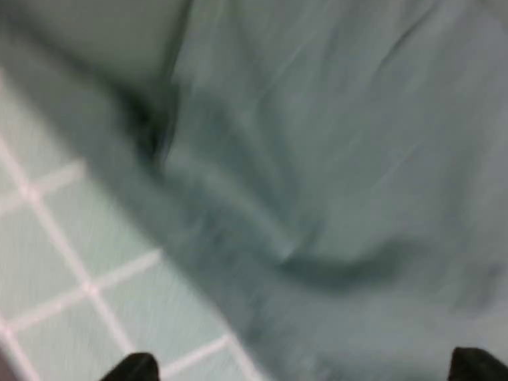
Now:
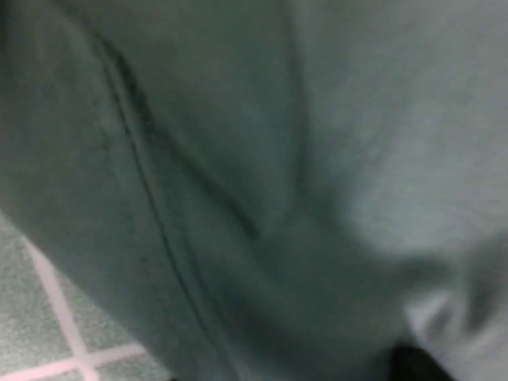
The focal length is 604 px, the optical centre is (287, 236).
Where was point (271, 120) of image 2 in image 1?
[276, 215]
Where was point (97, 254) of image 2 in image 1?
[222, 285]
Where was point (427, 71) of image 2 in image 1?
[329, 182]
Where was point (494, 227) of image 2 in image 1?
[380, 235]
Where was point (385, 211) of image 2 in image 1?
[331, 239]
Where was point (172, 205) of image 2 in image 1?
[247, 256]
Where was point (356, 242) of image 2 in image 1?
[324, 255]
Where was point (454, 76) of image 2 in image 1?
[340, 181]
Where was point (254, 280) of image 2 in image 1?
[286, 280]
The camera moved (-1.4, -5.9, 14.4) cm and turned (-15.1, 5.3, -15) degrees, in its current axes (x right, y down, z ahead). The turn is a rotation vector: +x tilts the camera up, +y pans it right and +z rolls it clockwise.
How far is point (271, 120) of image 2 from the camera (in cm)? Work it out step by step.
Match in image 1: (276, 215)
Lens distortion: small
Corrected for the turn = (276, 215) rotated by (15.1, -5.3, 15) degrees = (246, 42)
Parallax in y = 42 − 120 = -78 px
Pixels from centre = 42 − 236 = -194 px
Depth = (focal length × move down − pixels from centre × move ahead) ÷ parallax = (604 × (-5.9) − (-194) × 14.4) ÷ (-78) = (-3563.6 − (-2793.6)) ÷ (-78) = -770 ÷ (-78) = 9.9 cm
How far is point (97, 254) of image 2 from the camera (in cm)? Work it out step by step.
Match in image 1: (222, 285)
Lens distortion: small
Corrected for the turn = (222, 285) rotated by (15.1, -5.3, 15) degrees = (174, 99)
Parallax in y = 99 − 254 = -155 px
Pixels from centre = 99 − 236 = -137 px
Depth = (focal length × move down − pixels from centre × move ahead) ÷ parallax = (604 × (-5.9) − (-137) × 14.4) ÷ (-155) = (-3563.6 − (-1972.8)) ÷ (-155) = -1590.8 ÷ (-155) = 10.3 cm
